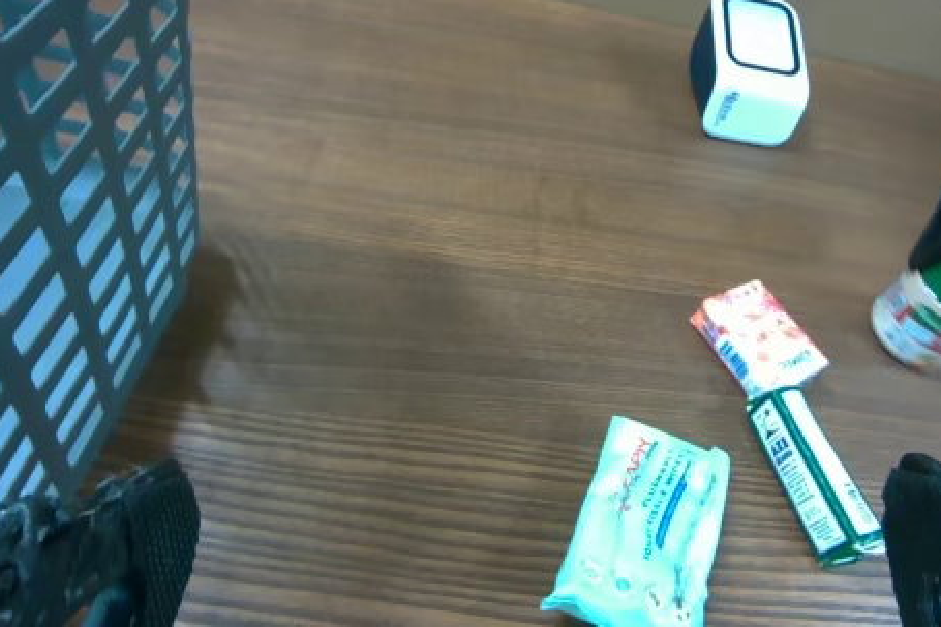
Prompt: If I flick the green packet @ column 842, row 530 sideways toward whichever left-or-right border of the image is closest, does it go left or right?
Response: Right

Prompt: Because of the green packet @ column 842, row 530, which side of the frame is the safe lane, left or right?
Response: Left

